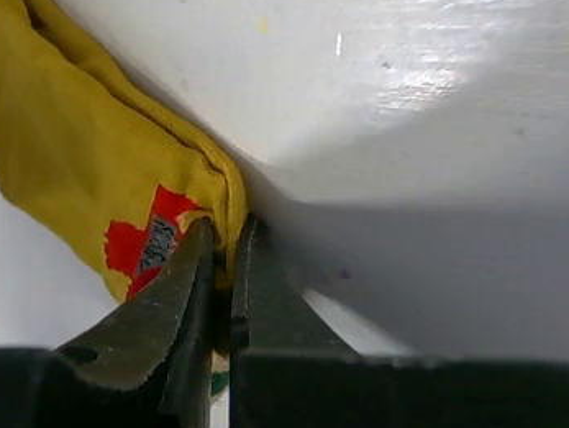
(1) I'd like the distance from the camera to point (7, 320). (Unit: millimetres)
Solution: The camera is 364 millimetres from point (7, 320).
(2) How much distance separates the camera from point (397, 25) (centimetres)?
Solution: Its depth is about 9.8 centimetres.
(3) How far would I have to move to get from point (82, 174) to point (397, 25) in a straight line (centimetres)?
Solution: It comes to 10.3 centimetres.
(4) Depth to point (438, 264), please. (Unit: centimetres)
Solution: 11.5 centimetres, roughly.
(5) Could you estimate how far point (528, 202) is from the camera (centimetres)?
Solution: 9.7 centimetres from the camera.
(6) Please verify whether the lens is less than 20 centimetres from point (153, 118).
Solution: Yes
